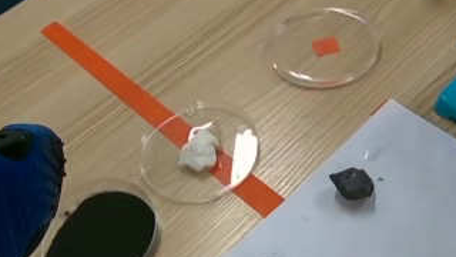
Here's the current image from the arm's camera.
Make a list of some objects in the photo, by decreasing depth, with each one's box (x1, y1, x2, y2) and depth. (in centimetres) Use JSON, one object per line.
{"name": "red plastic block", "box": [312, 36, 341, 57], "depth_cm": 47.2}
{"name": "clear glass petri dish", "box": [265, 7, 382, 89], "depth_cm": 46.9}
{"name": "clear glass petri dish", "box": [141, 101, 259, 204], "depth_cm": 42.7}
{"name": "white cotton piece", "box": [178, 130, 219, 171], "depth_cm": 40.6}
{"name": "dark rock", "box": [329, 168, 375, 201], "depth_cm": 36.3}

